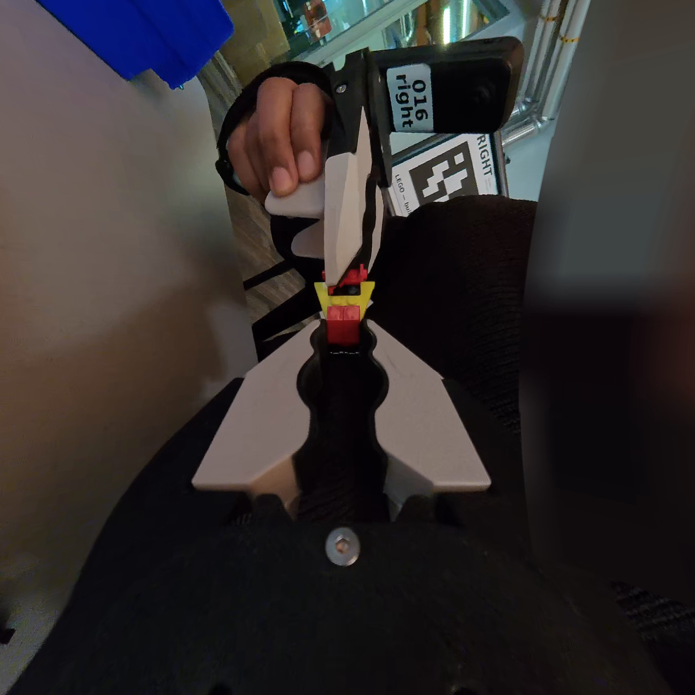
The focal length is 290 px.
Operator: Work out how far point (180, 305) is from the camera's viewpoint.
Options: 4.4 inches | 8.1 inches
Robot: 8.1 inches
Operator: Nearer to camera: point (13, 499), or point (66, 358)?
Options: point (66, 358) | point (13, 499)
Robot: point (13, 499)
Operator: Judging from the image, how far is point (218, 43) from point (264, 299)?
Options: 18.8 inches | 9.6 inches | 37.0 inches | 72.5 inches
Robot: 72.5 inches
